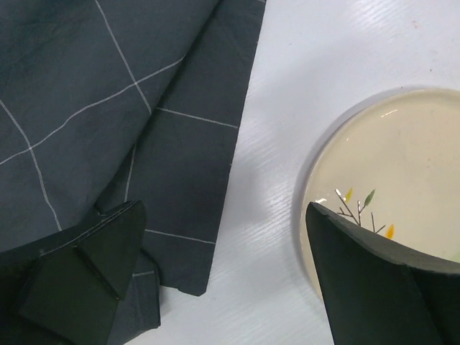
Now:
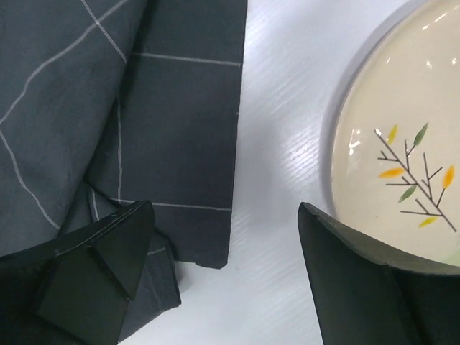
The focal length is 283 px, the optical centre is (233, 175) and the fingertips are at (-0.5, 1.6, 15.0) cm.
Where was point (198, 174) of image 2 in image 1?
[191, 210]
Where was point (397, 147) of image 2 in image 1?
[351, 206]
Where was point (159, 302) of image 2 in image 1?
[142, 321]
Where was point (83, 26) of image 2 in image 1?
[123, 84]
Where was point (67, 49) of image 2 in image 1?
[107, 98]
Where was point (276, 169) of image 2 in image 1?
[256, 212]
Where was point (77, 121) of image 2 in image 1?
[103, 153]
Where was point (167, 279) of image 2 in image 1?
[152, 300]
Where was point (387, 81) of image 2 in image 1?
[346, 154]
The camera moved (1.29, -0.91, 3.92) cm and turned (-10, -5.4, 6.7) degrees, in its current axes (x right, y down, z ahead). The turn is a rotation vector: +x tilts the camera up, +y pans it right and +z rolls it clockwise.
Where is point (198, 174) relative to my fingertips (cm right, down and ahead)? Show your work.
In image 1: (191, 210)
Lens distortion: small
With the camera's turn undone = (191, 210) rotated by (10, 5.4, -6.7) degrees = (220, 163)
Disparity in x = 220 - 198 = 22 px
Pixels from centre = 220 - 233 = -13 px
Depth = (focal length × move right - pixels from centre × move ahead) / disparity = (283 × 1.29 - (-13) × 3.92) / 22 = (365.07 - (-50.96)) / 22 = 416.03 / 22 = 18.9 cm
Right of the camera = (x - centre x) × depth / focal length = (198 - 233) × 18.9 / 283 = -2.3 cm
Down from the camera = (y - centre y) × depth / focal length = (174 - 175) × 18.9 / 283 = -0.1 cm
Offset = (right, down, depth) - fingertips = (-2.3, -0.1, 18.9) - (-0.5, 1.6, 15.0) = (-1.8, -1.7, 3.9) cm
Between the fingers? no
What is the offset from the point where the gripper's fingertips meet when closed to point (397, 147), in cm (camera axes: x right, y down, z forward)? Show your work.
In image 1: (351, 206)
Lens distortion: small, but the parallax is too slight for a reliable depth
Estimated depth ≈ 17.7 cm
Right of the camera ≈ 10.4 cm
Down from the camera ≈ -1.8 cm
Offset = (right, down, depth) - fingertips = (10.4, -1.8, 17.7) - (-0.5, 1.6, 15.0) = (10.9, -3.4, 2.7) cm
Between the fingers? no
